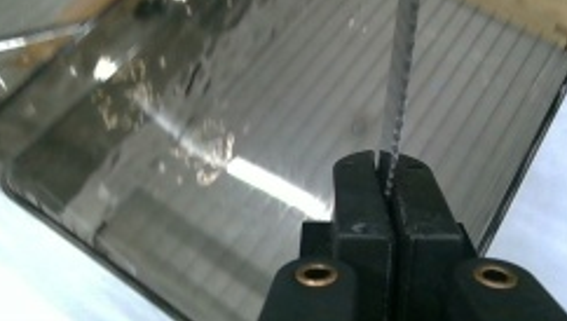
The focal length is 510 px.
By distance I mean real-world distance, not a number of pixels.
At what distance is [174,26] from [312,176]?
0.320ft

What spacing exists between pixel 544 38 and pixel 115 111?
0.239 m

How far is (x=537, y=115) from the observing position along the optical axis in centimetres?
26.4

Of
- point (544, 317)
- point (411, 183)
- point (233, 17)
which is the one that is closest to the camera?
point (544, 317)

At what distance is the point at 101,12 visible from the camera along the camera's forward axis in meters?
0.216

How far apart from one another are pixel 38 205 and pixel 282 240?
0.105m

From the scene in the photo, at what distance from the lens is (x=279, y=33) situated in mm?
298

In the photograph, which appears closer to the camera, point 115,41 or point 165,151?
point 115,41

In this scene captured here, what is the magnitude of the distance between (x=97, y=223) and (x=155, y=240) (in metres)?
0.028

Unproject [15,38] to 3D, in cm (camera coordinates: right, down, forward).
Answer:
(-15.5, -7.1, 30.8)

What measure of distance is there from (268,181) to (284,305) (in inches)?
7.63

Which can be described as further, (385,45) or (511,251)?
(385,45)

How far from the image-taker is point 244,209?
253 mm

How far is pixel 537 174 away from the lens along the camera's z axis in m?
0.255

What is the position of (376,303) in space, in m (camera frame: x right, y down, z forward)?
(0.014, 0.022, 0.077)

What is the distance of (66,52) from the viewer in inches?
8.24

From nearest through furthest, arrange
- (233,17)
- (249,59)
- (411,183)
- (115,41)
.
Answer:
1. (411,183)
2. (115,41)
3. (233,17)
4. (249,59)

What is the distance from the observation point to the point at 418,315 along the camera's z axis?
3.06 inches

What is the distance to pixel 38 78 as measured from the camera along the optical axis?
0.204m

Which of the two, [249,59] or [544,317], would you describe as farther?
[249,59]

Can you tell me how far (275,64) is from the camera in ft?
0.947

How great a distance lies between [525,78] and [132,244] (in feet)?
0.743

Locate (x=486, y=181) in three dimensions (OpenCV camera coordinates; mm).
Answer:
(102, 11, 250)
